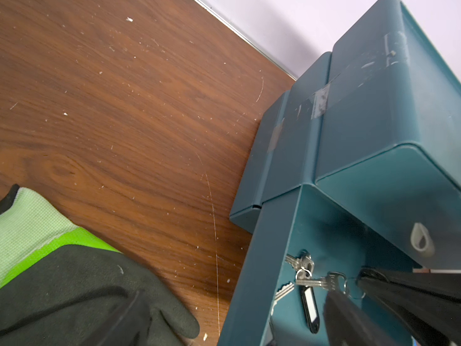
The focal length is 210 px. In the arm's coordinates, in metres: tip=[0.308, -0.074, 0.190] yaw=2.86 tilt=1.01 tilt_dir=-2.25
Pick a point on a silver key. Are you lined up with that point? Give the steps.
Silver key: at (286, 289)
Where the gripper would land, going straight down: (154, 284)
Gap right in the image ≈ 0.121 m
Gap up in the image ≈ -0.005 m
Image right, in the arm's axes = (cos(yaw), sin(yaw)) = (cos(2.86), sin(2.86)) = (-0.961, 0.278)
Image up, in the arm's axes = (-sin(yaw), cos(yaw)) = (-0.278, -0.961)
Move = gap right × image right + gap up × image up = 0.121 × (-0.961, 0.278) + (-0.005) × (-0.278, -0.961) = (-0.115, 0.038) m
Target = tip + move = (0.308, -0.074) + (-0.115, 0.038) = (0.193, -0.036) m
Distance to move = √((-0.115)² + 0.038²) = 0.121 m
Lined up (within 0.02 m)? 0.121 ≥ 0.02, so no
